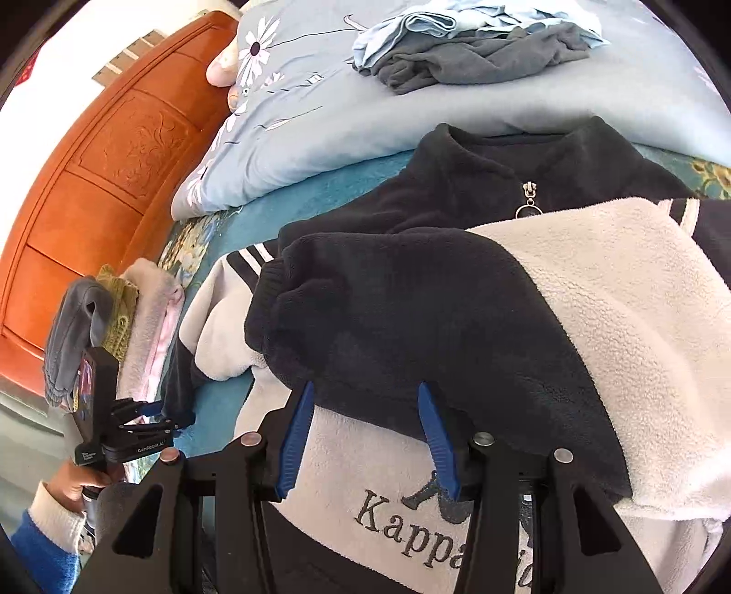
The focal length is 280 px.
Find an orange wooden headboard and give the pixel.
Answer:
(114, 160)

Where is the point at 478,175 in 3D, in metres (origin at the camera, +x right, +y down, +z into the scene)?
(0.074, -0.090, 0.156)

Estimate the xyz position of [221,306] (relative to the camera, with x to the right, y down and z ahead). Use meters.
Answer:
(-0.158, -0.008, 0.282)

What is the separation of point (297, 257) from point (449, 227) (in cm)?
10.1

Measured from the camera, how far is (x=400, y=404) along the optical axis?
0.448 ft

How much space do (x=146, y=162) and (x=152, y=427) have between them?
0.897m

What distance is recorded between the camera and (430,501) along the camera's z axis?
122 mm

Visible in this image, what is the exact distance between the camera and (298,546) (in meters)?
0.137

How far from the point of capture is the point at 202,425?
0.279 metres

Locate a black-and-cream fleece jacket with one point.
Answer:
(594, 297)

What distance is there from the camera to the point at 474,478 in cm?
6.3

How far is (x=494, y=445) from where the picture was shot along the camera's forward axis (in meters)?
0.071

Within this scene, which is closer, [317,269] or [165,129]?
[317,269]

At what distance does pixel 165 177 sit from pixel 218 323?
32.40 inches

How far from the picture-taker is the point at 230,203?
42.1 centimetres

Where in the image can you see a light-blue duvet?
[320,114]

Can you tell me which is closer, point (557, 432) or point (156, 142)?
point (557, 432)

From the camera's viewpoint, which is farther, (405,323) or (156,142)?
(156,142)

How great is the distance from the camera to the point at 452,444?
0.075m

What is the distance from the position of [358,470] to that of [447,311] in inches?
4.20
